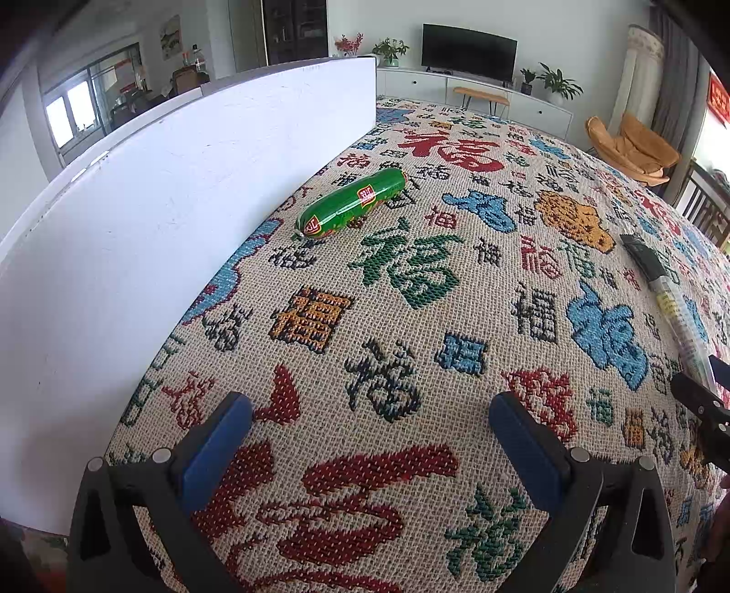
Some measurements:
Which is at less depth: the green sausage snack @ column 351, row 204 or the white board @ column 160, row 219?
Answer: white board
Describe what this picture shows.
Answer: A gripper's two open fingers reach over a woven cloth covered in colorful Chinese characters, with a green wrapped item lying beside a white panel and a living room behind.
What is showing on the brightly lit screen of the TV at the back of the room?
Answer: The TV screen is dark, with no picture showing on it.
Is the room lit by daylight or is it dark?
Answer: Lit by daylight
